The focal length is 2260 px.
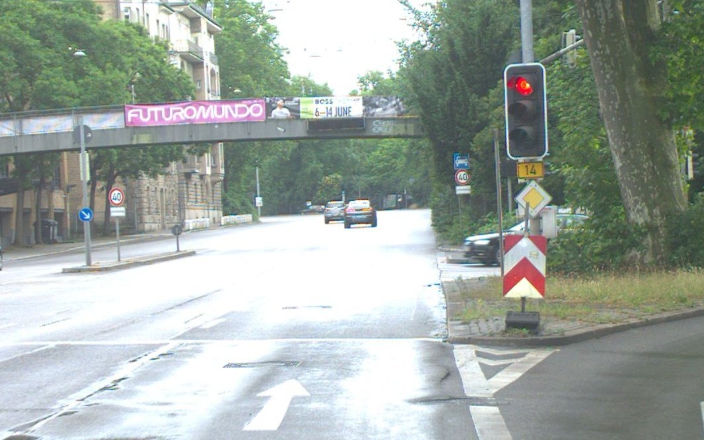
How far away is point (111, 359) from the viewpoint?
78.7ft

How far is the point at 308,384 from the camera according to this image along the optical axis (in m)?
20.7

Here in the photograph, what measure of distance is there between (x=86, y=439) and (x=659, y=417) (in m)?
4.85

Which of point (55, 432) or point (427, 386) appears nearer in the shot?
point (55, 432)

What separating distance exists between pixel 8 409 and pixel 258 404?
2006 mm

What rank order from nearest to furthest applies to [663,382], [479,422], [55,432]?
[55,432] → [479,422] → [663,382]

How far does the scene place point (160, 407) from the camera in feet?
60.3

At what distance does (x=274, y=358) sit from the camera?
23.6 m

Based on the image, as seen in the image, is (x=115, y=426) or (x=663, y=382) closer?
(x=115, y=426)

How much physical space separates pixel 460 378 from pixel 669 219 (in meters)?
24.4

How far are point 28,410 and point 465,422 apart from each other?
12.0ft

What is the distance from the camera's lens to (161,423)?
56.7ft

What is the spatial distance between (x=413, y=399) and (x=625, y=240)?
86.9ft

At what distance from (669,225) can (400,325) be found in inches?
598

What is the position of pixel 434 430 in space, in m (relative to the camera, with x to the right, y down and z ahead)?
(0.60, 1.51, 16.32)

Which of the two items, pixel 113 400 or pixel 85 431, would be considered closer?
pixel 85 431

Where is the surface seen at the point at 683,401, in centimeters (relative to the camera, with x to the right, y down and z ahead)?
(286, 155, 1953)

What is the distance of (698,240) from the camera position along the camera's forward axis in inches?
1752

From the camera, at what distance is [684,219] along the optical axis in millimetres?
44585

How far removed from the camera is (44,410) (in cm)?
1813

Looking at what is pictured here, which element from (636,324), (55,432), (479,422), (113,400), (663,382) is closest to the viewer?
(55,432)

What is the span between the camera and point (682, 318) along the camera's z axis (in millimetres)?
31253

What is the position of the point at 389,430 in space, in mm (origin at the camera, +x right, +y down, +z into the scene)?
(267, 1504, 16268)
